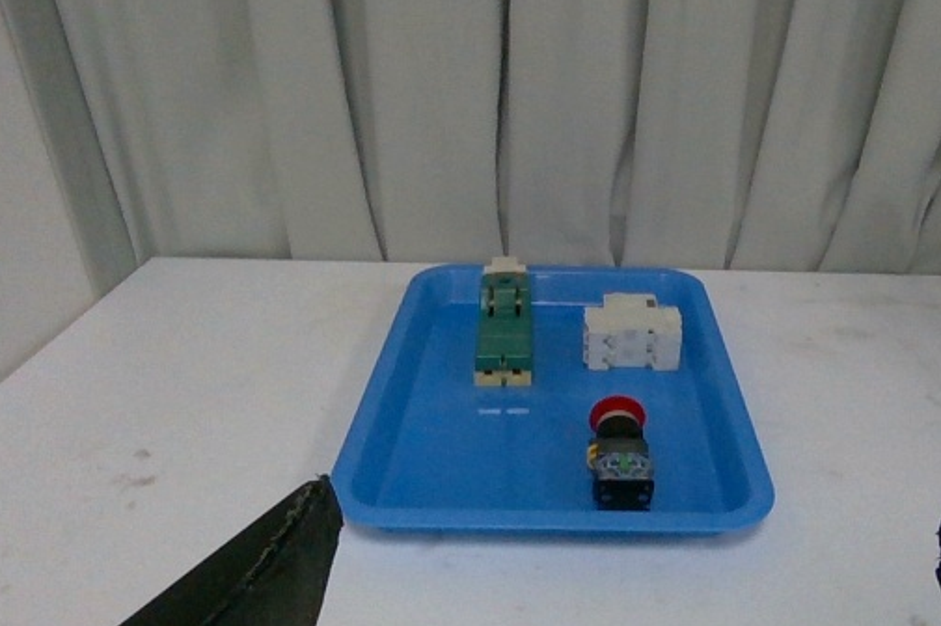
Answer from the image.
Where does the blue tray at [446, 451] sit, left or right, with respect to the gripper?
Left
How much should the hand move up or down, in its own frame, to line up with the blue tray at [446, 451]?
Down: 10.1 in
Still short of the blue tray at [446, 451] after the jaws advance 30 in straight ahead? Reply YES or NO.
NO
